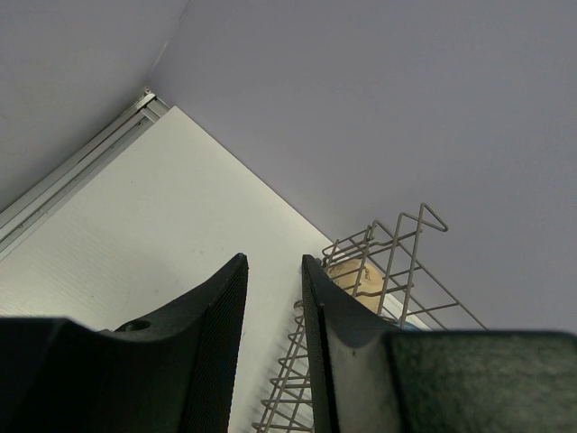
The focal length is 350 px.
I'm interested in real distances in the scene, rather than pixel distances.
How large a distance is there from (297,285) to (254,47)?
38.4 centimetres

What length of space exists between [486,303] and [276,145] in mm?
496

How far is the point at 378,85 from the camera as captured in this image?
1.531ft

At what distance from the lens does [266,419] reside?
1.611ft

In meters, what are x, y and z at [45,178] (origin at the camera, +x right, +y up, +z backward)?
(-0.321, 0.054, -0.463)

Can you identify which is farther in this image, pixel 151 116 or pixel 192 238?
pixel 151 116

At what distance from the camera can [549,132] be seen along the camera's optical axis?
1.414 feet

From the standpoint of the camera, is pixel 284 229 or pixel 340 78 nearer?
pixel 340 78

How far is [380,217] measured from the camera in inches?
24.33

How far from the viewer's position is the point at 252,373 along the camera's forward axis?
1.656 feet

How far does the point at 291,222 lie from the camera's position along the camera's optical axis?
0.67 metres

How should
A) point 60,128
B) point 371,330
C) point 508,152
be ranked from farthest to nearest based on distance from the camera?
point 508,152 → point 60,128 → point 371,330

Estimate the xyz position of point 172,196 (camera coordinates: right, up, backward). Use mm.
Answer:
(-176, 35, -541)

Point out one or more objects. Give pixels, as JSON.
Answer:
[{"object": "rack", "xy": [388, 262]}]

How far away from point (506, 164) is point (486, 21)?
0.617 ft

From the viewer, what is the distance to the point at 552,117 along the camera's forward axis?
1.376 feet

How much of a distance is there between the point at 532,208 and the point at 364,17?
0.36m

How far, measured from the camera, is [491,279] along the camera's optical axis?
24.65 inches
